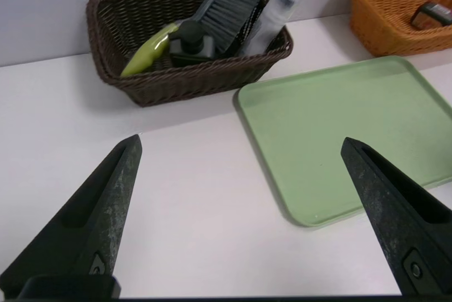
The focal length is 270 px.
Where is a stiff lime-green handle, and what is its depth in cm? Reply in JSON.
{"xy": [150, 49], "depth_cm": 38.6}
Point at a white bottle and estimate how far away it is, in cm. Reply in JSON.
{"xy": [275, 21], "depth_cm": 39.9}
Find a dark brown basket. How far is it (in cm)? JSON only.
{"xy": [124, 21], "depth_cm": 47.2}
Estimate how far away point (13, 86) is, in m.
0.47
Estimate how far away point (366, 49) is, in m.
0.57
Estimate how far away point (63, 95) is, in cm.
46.6
